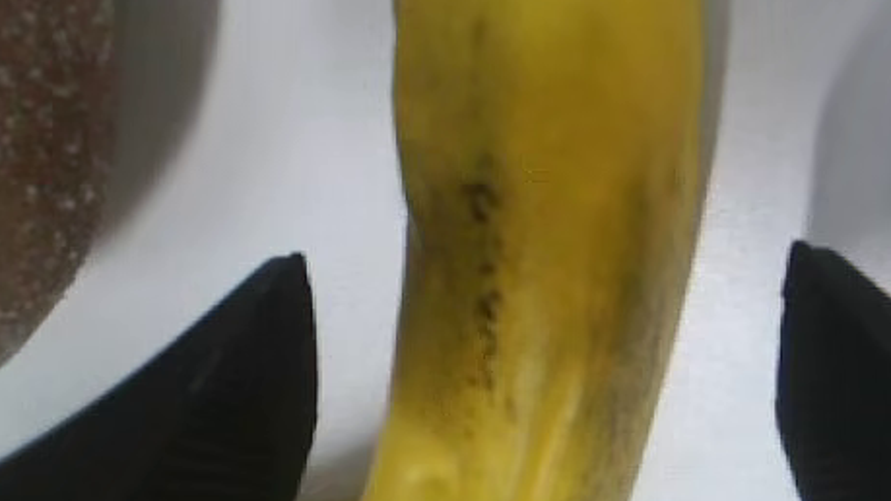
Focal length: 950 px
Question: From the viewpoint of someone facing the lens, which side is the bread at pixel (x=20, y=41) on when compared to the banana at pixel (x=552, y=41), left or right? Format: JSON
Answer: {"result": "right"}

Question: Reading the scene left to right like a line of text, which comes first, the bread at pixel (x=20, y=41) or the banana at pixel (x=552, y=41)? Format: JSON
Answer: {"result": "the bread"}

